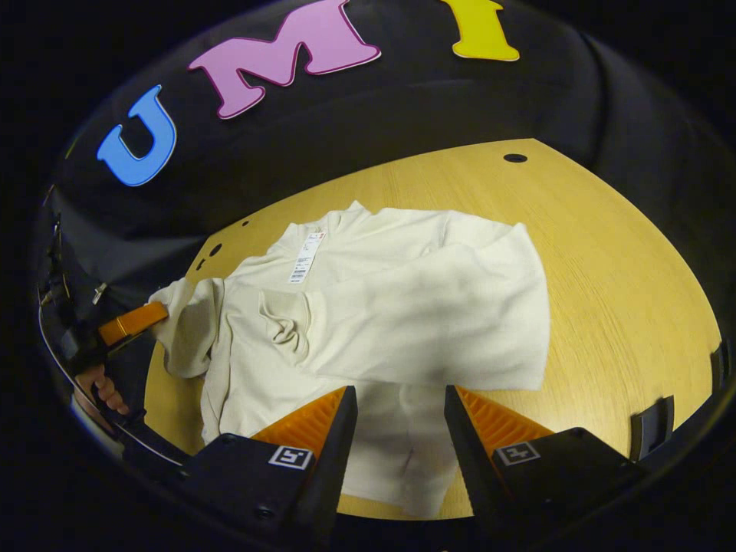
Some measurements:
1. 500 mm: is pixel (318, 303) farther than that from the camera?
No
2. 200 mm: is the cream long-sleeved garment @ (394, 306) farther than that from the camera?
Yes
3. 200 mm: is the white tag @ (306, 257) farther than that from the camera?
Yes
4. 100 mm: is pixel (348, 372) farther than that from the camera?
Yes
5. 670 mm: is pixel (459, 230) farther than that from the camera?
No
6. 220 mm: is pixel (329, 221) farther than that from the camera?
Yes
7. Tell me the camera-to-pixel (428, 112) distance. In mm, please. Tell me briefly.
That's 465 mm.
